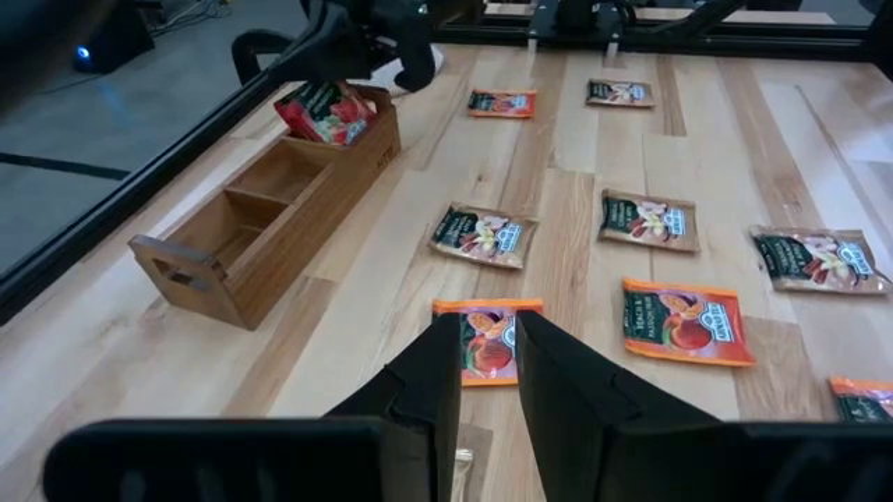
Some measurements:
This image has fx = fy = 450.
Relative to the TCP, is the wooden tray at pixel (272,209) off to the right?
No
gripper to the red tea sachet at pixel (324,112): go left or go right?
Left
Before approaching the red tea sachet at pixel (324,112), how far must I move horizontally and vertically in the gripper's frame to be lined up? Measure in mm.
120 millimeters left / 38 millimeters up
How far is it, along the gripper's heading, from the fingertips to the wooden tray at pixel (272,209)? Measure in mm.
Roughly 239 millimeters
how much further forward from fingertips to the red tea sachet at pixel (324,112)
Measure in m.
Roughly 0.315 meters
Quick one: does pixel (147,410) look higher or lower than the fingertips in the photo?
Lower
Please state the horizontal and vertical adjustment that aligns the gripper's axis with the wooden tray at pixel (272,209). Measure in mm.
146 millimeters left / 30 millimeters down
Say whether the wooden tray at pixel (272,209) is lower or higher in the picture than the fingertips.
Higher
